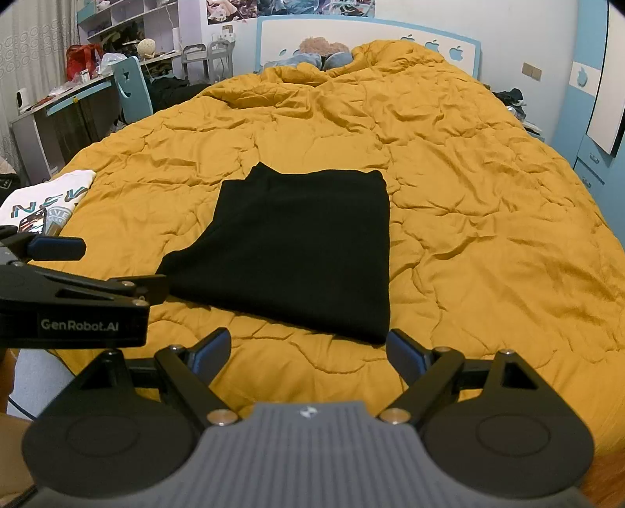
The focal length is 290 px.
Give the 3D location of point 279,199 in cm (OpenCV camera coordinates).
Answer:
(-4.6, -7.7, 40.7)

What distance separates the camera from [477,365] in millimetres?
82

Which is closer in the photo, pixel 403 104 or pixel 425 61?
pixel 403 104

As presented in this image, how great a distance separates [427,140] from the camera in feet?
2.335

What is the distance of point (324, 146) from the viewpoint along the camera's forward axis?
0.681 metres

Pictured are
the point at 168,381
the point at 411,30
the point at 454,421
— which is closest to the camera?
the point at 454,421

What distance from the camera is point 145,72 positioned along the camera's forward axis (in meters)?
1.585

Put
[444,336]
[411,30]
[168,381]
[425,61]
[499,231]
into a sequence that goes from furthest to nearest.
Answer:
[411,30] > [425,61] > [499,231] > [444,336] > [168,381]

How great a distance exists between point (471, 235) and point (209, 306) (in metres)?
0.366

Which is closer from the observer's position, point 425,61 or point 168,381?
point 168,381

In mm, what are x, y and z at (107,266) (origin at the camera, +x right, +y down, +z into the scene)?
(-289, 15, 341)

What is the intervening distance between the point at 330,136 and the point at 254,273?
0.549 m

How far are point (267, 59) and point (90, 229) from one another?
193.6 centimetres

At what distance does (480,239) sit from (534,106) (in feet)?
6.978

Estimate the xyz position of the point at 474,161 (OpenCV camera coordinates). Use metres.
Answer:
(0.376, -0.219, 0.587)

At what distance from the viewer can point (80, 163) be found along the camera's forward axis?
1.953 feet

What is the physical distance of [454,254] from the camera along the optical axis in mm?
376

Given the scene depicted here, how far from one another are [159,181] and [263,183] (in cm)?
26.6

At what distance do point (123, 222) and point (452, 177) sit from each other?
2.099 feet

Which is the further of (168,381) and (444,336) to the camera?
(444,336)

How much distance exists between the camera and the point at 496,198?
50.0 cm

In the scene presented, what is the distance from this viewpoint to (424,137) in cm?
71.5

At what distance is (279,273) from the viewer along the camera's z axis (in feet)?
1.025
